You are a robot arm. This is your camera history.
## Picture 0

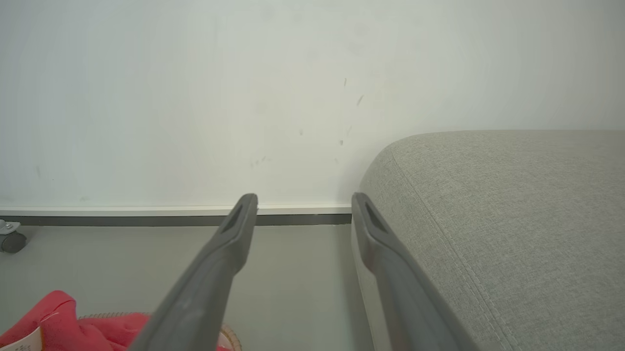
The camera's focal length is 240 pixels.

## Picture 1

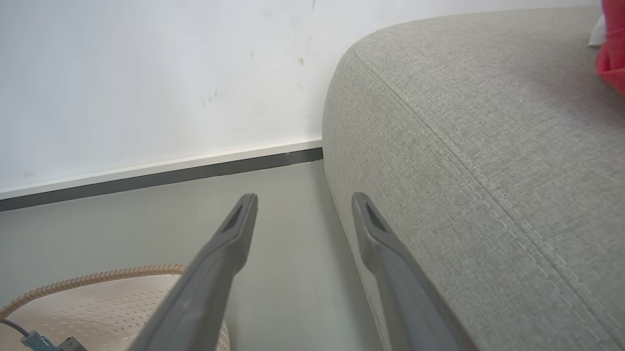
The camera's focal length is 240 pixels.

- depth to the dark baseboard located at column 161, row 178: 57.3 centimetres.
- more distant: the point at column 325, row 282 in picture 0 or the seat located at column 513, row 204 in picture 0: The point at column 325, row 282 in picture 0.
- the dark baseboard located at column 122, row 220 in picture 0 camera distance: 64.2 centimetres.
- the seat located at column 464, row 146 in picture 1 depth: 14.6 centimetres.
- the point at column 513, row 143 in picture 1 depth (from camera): 13.1 centimetres.
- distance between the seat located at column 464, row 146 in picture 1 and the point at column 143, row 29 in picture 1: 48.9 centimetres.
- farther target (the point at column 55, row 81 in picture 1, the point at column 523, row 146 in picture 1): The point at column 55, row 81 in picture 1.
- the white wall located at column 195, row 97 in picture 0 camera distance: 45.5 centimetres.
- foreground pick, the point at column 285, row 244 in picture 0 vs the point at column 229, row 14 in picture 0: The point at column 229, row 14 in picture 0.
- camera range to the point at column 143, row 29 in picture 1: 36.6 centimetres.
